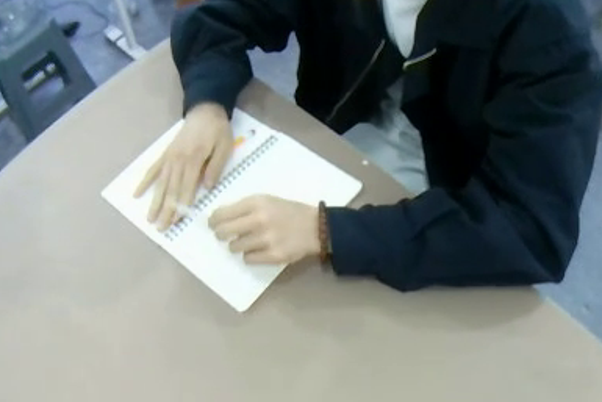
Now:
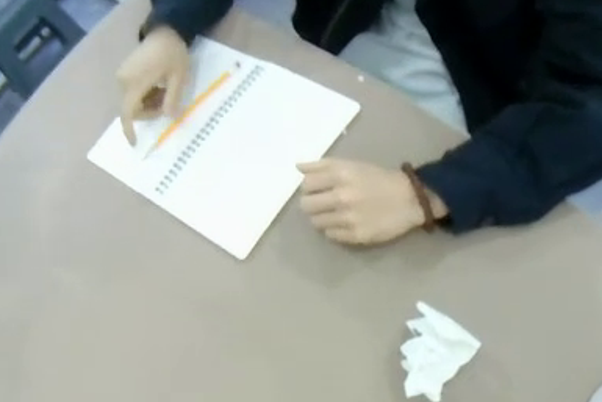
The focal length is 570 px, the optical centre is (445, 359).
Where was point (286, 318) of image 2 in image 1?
[277, 371]
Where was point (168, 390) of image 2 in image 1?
out of view
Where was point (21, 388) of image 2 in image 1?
out of view
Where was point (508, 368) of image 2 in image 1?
out of view
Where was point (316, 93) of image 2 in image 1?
[324, 170]
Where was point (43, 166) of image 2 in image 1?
[55, 194]
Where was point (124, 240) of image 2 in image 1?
[128, 277]
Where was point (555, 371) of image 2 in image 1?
out of view
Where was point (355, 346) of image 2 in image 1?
out of view
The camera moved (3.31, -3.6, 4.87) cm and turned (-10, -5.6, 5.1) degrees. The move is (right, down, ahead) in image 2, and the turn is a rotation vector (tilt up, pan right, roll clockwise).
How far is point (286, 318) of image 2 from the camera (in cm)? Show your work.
In image 1: (277, 371)
Lens distortion: small
Without the rotation = (277, 371) rotated by (10, 5.6, -5.1) degrees = (332, 284)
Disparity in x = 332 - 286 = 46 px
Pixels from centre = 332 - 445 = -113 px
Depth = (focal length * move right - pixels from centre * move ahead) / disparity = (570 * 3.31 - (-113) * 4.87) / 46 = (1886.7 - (-550.31)) / 46 = 2437.01 / 46 = 53.0 cm
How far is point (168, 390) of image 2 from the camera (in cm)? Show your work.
In image 1: out of view, so can't triangulate
Depth ~ 52.6 cm
